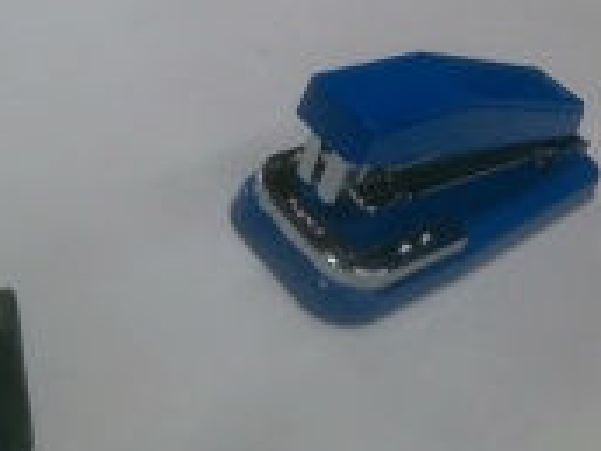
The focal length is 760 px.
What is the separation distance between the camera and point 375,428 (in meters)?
0.18

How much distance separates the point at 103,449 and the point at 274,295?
0.07m

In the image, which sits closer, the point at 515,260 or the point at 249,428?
the point at 249,428

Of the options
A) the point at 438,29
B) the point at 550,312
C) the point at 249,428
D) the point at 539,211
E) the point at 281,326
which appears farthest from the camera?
the point at 438,29

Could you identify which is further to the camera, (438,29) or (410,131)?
(438,29)

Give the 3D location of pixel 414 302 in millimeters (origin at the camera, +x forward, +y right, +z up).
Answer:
(219, 33, -22)

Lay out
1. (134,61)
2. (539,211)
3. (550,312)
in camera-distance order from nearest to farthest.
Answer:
(550,312) → (539,211) → (134,61)

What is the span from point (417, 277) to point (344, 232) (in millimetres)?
25

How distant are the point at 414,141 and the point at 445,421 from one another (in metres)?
0.07

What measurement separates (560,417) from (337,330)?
0.210ft

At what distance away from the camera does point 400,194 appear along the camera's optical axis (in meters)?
0.21

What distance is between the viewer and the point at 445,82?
0.20m

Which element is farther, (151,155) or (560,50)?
(560,50)

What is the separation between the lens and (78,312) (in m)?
0.19

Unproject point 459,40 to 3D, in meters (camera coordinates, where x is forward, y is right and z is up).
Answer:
(0.346, 0.071, 0.082)

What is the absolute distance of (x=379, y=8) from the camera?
0.35 m

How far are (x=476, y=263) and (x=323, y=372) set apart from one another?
0.07 m

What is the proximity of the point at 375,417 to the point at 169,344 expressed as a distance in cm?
5.5

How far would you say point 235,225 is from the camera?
22.2 centimetres

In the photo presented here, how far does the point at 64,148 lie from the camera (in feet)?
0.76

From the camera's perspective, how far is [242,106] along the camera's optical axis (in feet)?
0.89

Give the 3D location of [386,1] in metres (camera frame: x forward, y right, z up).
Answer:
(0.358, 0.039, 0.103)

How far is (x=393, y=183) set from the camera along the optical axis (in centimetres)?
21.3
